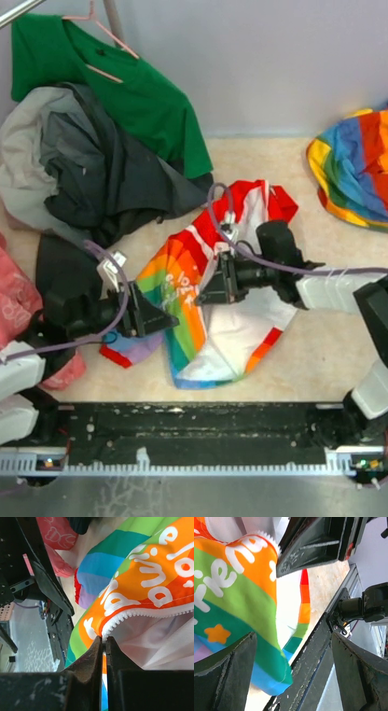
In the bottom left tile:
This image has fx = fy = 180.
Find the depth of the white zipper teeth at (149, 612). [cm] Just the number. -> 13.4
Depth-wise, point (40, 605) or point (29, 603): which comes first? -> point (40, 605)
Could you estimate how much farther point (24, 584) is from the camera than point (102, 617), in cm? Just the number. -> 10.7
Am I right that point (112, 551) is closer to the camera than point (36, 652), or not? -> yes
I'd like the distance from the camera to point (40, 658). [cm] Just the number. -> 52.0
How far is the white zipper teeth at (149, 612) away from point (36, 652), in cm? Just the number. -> 49.4
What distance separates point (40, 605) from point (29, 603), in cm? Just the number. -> 12.4
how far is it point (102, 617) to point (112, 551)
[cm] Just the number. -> 15.6
